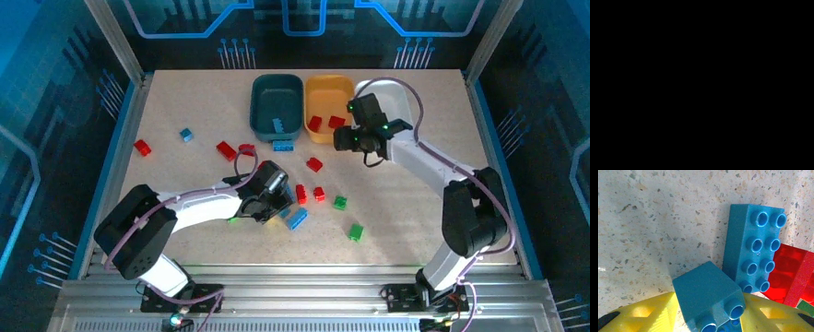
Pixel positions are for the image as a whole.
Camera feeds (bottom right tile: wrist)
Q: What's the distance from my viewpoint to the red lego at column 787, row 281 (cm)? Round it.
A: 10 cm
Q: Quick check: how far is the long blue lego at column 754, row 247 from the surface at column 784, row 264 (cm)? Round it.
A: 4 cm
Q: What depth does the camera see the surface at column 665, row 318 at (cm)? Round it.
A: 7 cm
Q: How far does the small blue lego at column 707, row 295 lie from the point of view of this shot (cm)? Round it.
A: 7 cm
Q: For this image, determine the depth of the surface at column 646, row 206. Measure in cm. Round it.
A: 7 cm
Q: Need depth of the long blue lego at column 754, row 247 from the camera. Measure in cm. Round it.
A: 8 cm
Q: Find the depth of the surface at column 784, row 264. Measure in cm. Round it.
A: 10 cm
